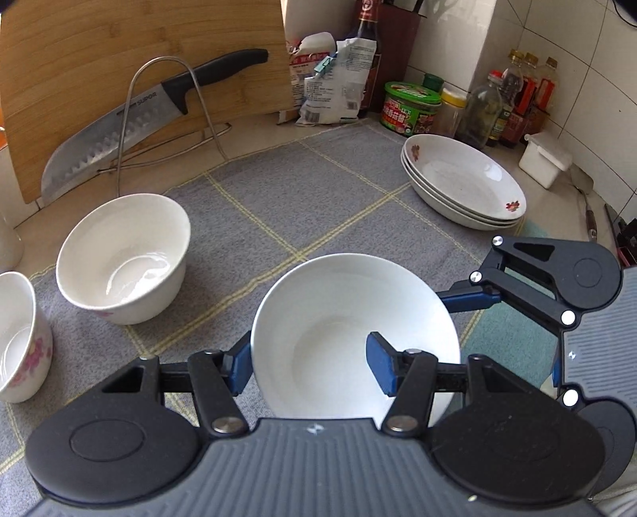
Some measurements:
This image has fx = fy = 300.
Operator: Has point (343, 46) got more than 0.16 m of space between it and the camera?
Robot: Yes
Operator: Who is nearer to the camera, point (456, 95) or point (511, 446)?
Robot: point (511, 446)
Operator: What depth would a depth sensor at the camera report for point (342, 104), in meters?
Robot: 0.420
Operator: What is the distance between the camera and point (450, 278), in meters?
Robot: 0.268
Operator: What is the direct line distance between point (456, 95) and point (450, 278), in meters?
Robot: 0.376
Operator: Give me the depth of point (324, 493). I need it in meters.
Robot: 0.038
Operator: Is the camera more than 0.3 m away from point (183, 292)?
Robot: No
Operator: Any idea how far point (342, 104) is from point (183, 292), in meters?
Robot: 0.374
